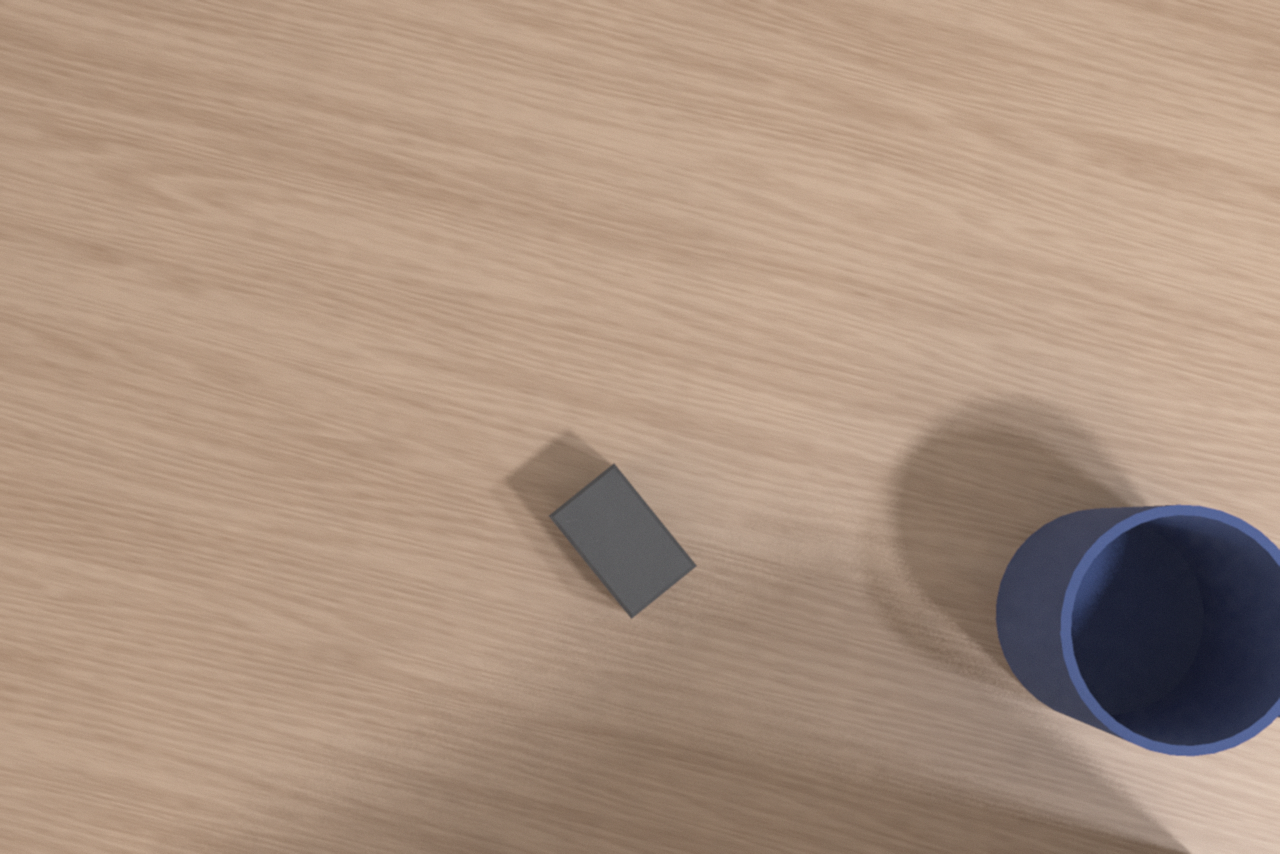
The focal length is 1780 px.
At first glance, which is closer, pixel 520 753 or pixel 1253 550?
pixel 1253 550

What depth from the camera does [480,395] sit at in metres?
0.605

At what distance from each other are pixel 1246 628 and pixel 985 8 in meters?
0.227

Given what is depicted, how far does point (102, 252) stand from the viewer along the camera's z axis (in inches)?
23.88

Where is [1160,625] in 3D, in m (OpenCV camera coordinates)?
(0.175, 0.067, 0.599)

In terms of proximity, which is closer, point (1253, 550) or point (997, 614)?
point (1253, 550)

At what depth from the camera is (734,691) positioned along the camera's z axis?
1.969ft

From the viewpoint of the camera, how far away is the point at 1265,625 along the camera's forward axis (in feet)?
1.775

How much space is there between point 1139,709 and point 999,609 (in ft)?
0.189

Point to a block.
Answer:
[622,541]

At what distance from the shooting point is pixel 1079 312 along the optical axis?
1.997 ft

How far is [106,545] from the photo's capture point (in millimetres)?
601

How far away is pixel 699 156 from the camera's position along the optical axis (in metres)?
0.610

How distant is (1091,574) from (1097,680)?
3.6 cm

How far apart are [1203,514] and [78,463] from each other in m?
0.364

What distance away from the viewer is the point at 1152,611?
23.58 inches

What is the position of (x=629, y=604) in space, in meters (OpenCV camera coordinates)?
(-0.003, 0.057, 0.569)

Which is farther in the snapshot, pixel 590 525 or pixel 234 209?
pixel 234 209
